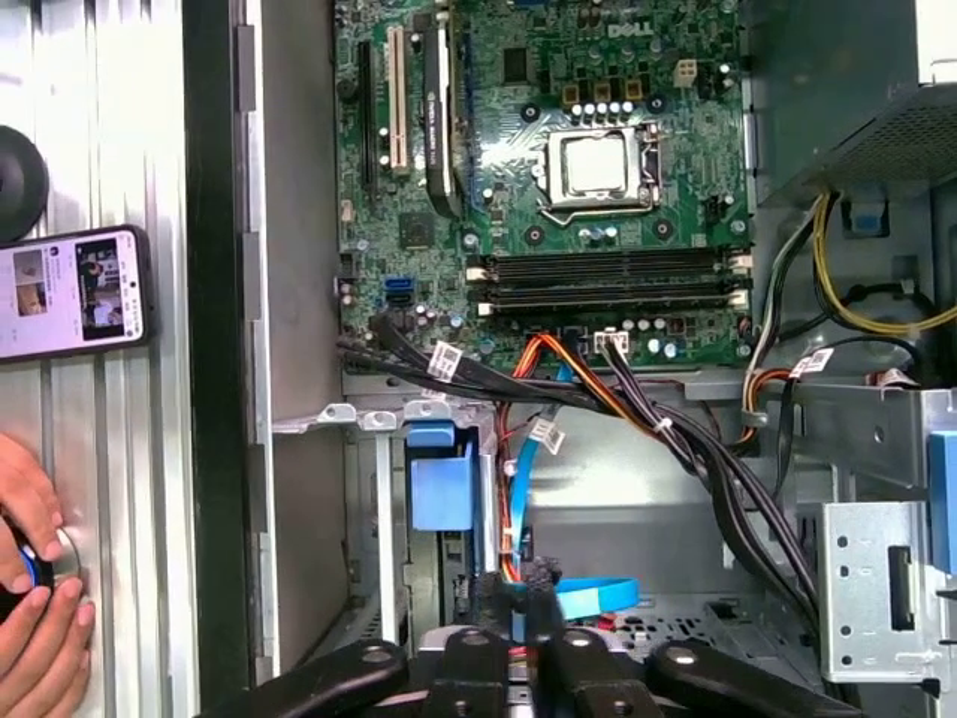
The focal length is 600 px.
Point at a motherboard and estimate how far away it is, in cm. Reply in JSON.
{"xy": [543, 178], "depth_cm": 35.1}
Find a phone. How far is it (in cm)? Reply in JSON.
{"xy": [75, 290], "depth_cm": 38.4}
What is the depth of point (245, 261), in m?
0.210
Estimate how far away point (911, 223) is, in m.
0.343
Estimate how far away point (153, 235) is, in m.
0.392
